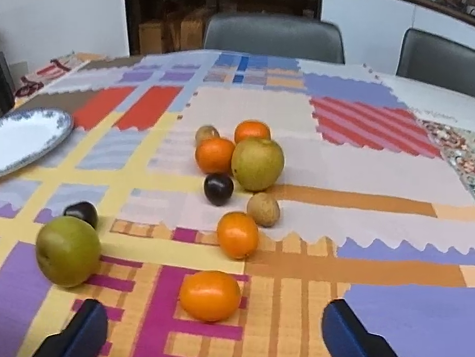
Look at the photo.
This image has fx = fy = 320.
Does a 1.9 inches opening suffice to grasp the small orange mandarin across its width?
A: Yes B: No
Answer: A
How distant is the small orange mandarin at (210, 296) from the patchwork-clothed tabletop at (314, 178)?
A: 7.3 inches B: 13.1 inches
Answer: A
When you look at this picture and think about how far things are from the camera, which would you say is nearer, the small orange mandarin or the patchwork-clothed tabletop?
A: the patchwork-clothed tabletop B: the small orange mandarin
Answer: B
